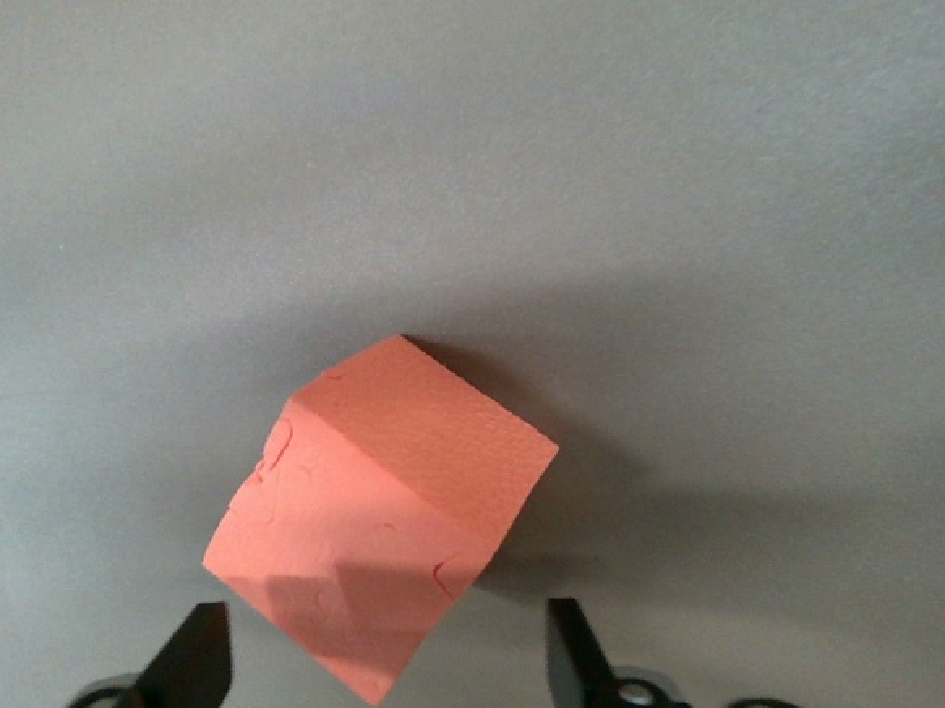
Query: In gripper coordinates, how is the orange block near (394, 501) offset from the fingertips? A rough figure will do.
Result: Right by 0cm, up by 4cm, back by 2cm.
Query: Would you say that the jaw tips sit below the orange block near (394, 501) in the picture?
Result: Yes.
